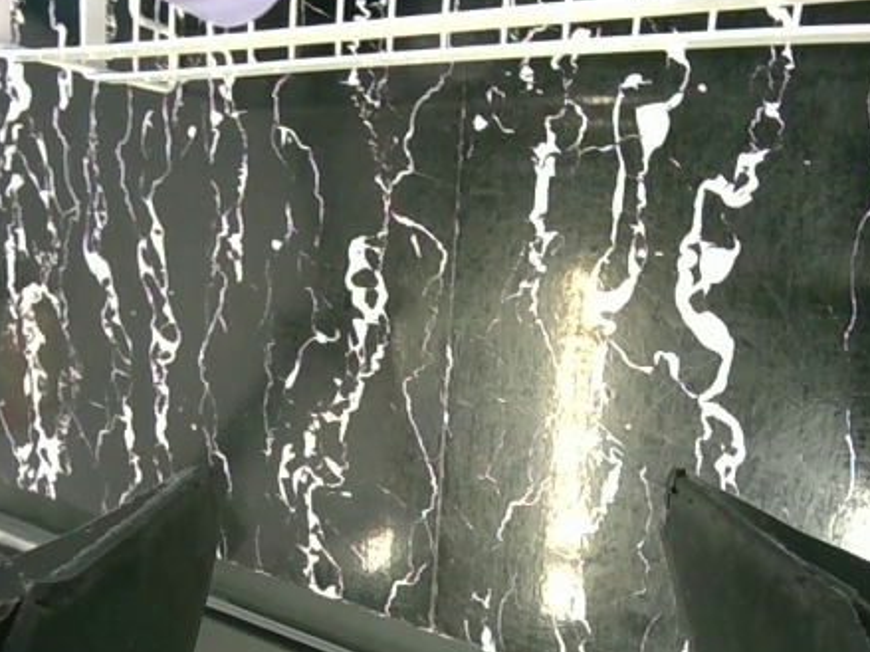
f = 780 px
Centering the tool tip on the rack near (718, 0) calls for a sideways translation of 7.4 centimeters right.
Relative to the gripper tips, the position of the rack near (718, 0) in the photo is higher.
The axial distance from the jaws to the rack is 12.7 centimeters.
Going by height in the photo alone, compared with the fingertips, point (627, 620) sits lower.
